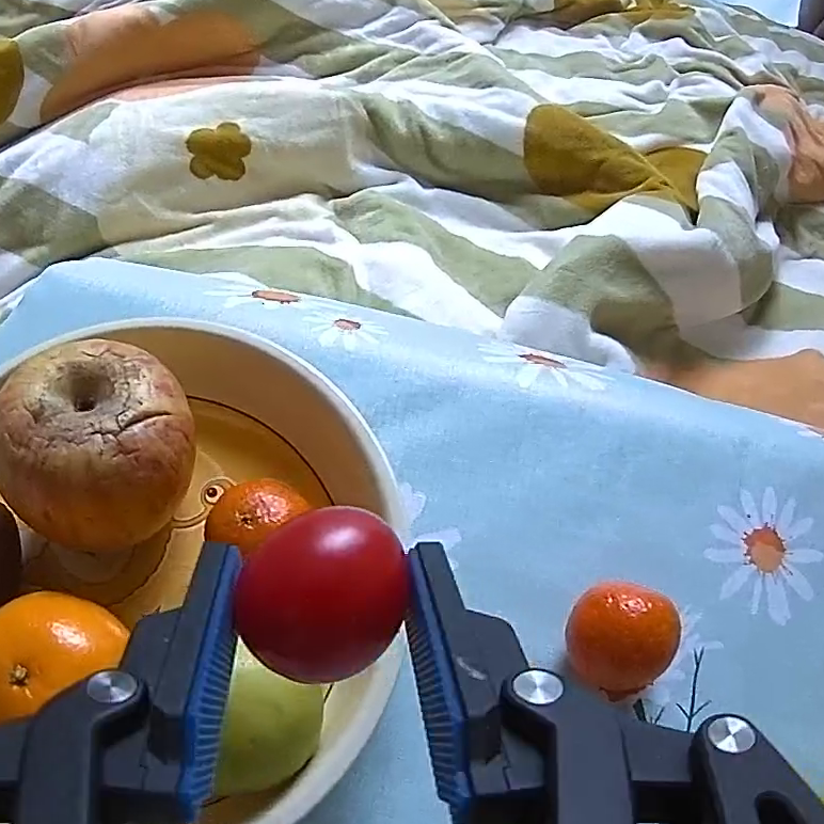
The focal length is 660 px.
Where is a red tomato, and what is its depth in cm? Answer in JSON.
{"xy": [323, 592], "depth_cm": 10.5}
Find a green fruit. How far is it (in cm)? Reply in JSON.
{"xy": [270, 732], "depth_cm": 15.2}
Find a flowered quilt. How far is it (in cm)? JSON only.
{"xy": [454, 125], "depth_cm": 58.7}
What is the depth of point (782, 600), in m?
0.193
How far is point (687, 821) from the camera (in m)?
0.062
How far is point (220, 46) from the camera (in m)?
0.696
